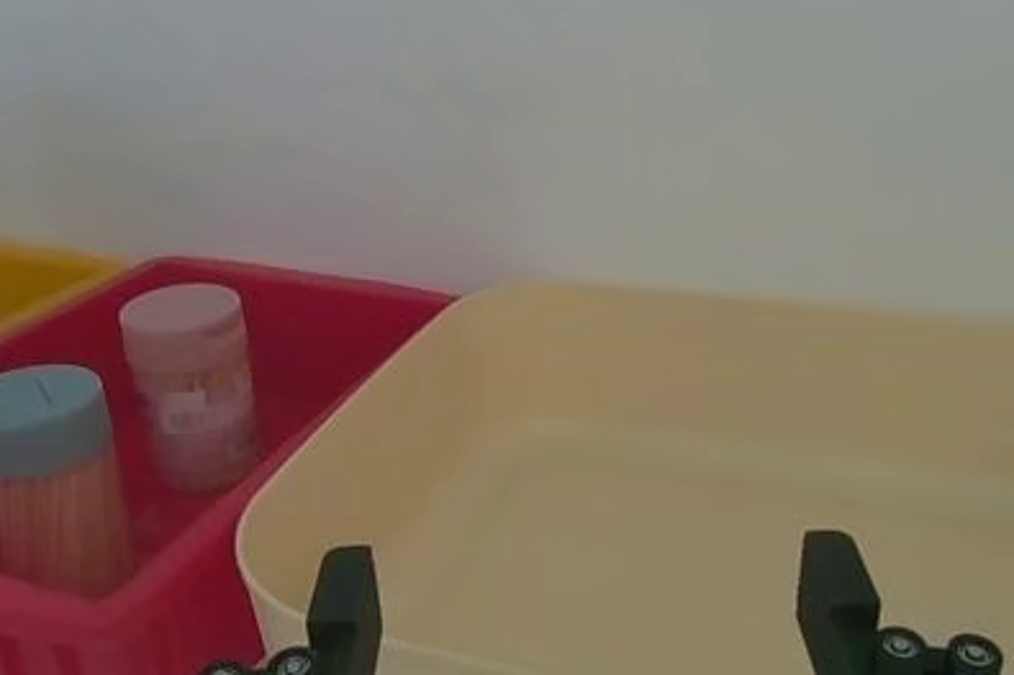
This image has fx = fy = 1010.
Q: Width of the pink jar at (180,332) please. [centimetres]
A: 4.3
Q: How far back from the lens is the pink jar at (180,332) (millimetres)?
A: 404
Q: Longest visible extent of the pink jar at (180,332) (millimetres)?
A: 89
